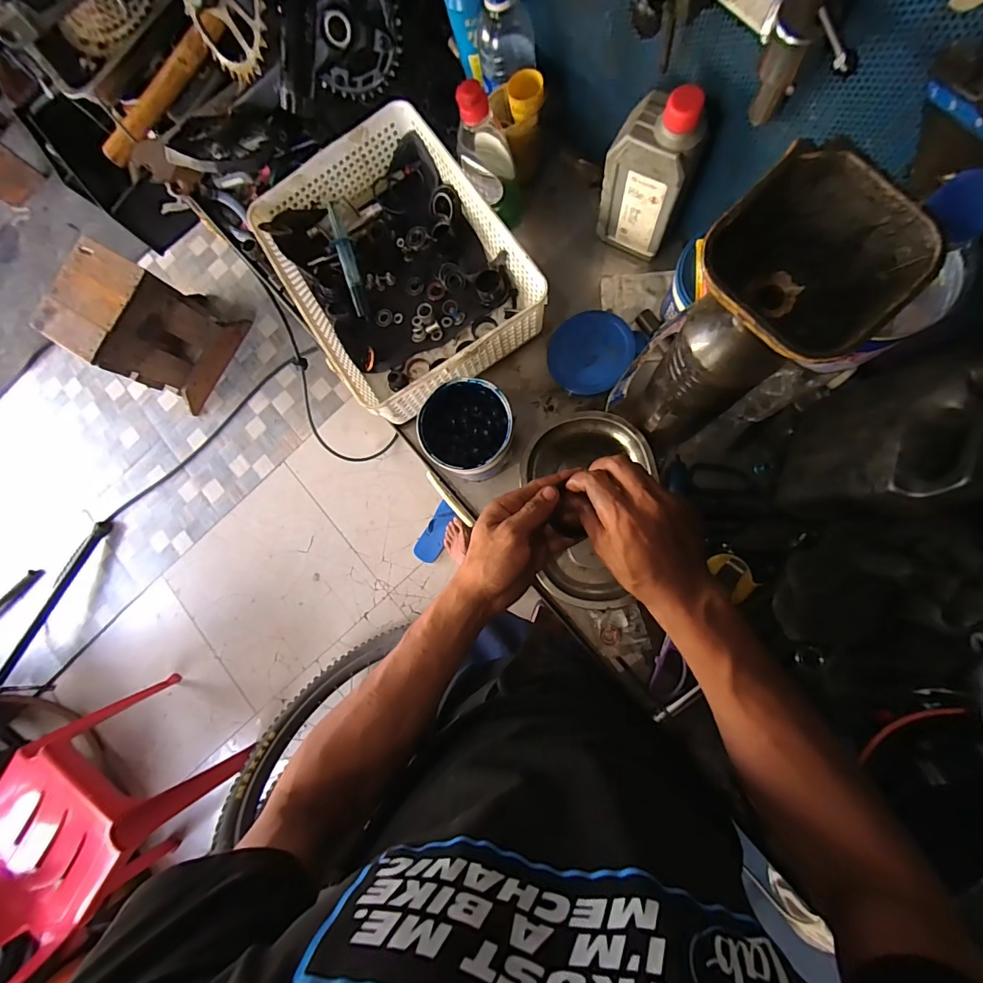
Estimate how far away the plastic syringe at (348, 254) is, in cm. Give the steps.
Edges: (331, 203), (366, 320)
Actual size ≈ 15.8 cm
Apparent size = √((366 - 331)² + (320 - 203)²) = 122 px
Focal length ≈ 440 px
Distance = focal length · actual size / apparent size = 440 · 15.8 / 122 = 57.0 cm
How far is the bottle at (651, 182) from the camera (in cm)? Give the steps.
Edges: (688, 83), (613, 246)
Actual size ≈ 18.8 cm
Apparent size = √((688 - 613)² + (246 - 83)²) = 179 px
Distance = focal length · actual size / apparent size = 440 · 18.8 / 179 = 46.2 cm
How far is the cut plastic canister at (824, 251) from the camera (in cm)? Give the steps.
Edges: (891, 180), (745, 328)
Actual size ≈ 11.4 cm
Apparent size = √((891 - 745)² + (328 - 180)²) = 208 px
Distance = focal length · actual size / apparent size = 440 · 11.4 / 208 = 24.1 cm
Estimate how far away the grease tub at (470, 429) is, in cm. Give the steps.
Edges: (469, 378), (469, 480)
Actual size ≈ 11.9 cm
Apparent size = 480 - 378 = 102 px
Distance = focal length · actual size / apparent size = 440 · 11.9 / 102 = 51.3 cm
